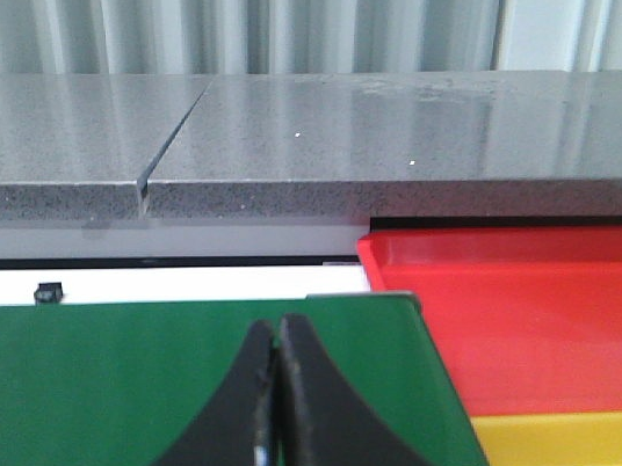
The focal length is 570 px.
Relative to the end effector, the belt at (138,387) falls on the left.
The gap from the gripper tips to the red tray at (532,313) is around 428 millimetres.
Along the gripper's own axes, the yellow tray at (566,452) is offset from the fingertips by 167 millimetres right, 178 millimetres down and 160 millimetres forward.
